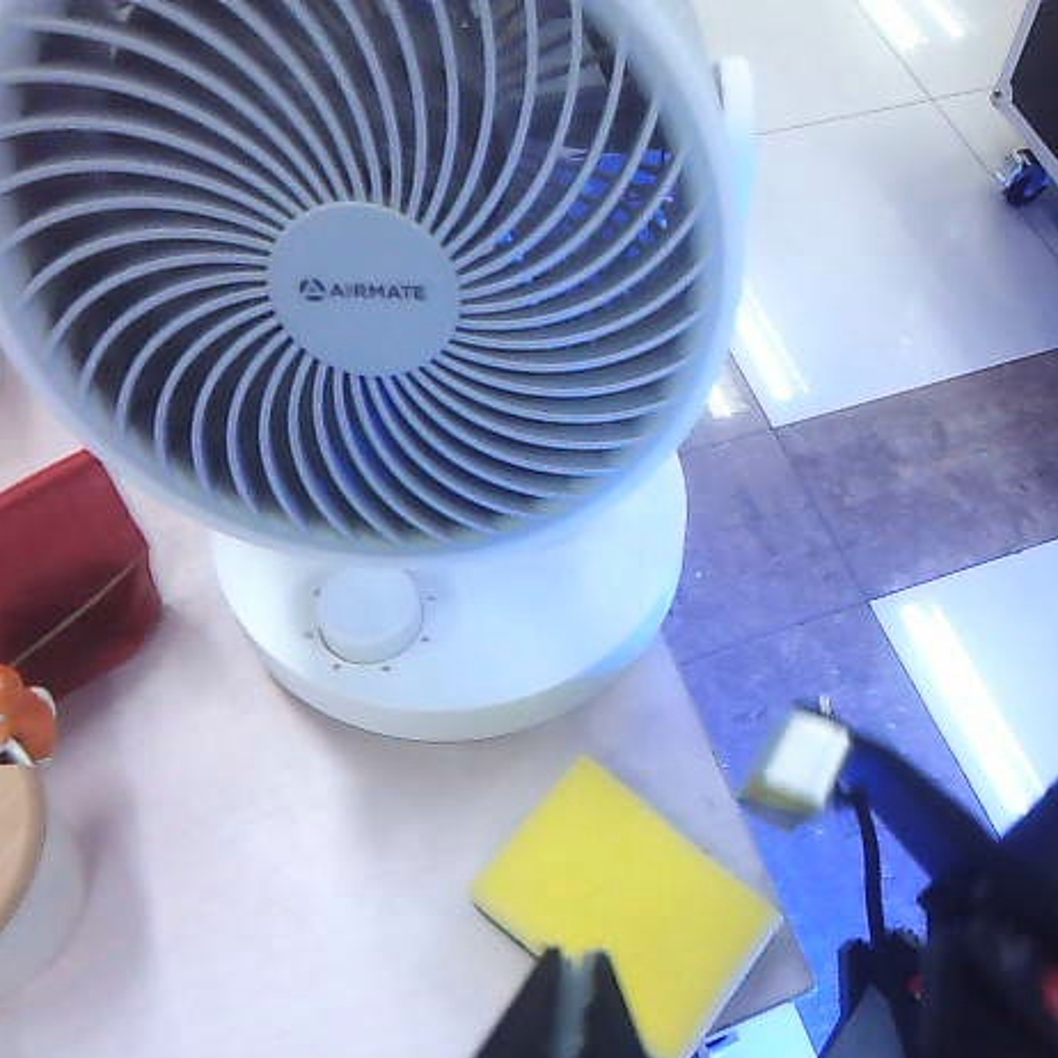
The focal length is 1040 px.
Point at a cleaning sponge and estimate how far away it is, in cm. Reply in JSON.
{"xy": [621, 905], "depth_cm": 39.0}
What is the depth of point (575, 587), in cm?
43.9
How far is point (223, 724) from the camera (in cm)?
44.6
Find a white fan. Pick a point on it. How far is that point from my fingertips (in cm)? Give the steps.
Where the fingertips would meet: pixel (575, 969), depth ≈ 9.5 cm
White fan: pixel (360, 301), depth ≈ 26.1 cm
Ahead = object depth - fingertip depth = 26.1 - 9.5 = 16.6 cm
Right of the fingertips ≈ -7.0 cm
Down from the fingertips ≈ -10.1 cm
Straight-line distance = √(ahead² + right² + down²) = √(16.6² + (-7.0)² + (-10.1)²) = 20.7 cm
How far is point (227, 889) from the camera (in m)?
0.412
